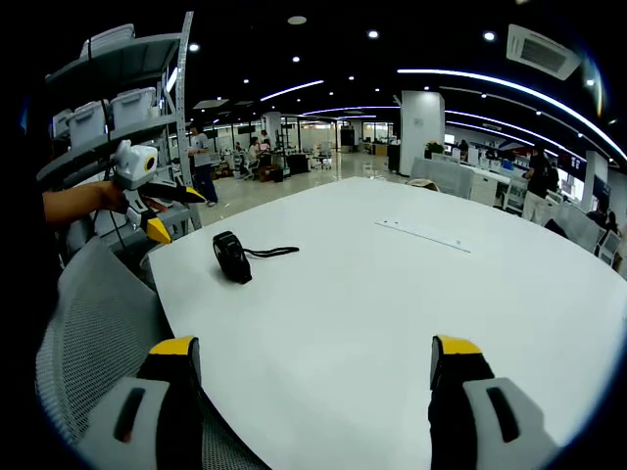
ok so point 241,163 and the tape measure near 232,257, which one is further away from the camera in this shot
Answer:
point 241,163
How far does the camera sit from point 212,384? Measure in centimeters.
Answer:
19.3 centimeters
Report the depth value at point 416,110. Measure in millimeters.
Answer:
4320 millimeters
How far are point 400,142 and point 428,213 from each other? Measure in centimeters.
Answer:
556.3 centimeters
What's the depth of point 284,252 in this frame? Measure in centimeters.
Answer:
47.5 centimeters
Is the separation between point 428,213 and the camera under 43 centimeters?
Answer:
no
